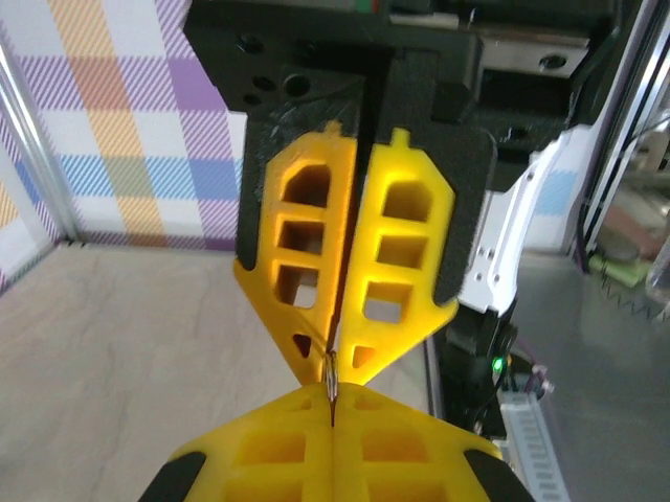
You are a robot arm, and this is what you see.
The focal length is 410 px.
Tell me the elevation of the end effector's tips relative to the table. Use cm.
37.7cm

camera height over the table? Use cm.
45.9cm

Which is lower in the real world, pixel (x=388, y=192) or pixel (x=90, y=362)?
Pixel (x=90, y=362)

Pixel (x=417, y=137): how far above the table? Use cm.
42.8cm

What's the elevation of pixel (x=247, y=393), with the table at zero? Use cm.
0.0cm

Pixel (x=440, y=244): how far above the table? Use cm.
40.8cm

